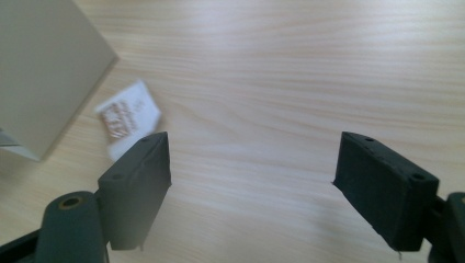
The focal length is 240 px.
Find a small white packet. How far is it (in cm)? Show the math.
Position in the image: (128, 116)
Edges: (107, 132), (153, 101)
Span in pixels = sqrt((153 - 107)^2 + (132 - 101)^2) = 55 px
True span ≈ 4.6 cm
Depth = focal length * true span / span in pixels = 240 * 4.6 / 55 = 20.1 cm
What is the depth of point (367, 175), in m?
0.081
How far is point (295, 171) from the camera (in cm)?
15.1
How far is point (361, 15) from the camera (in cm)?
20.5
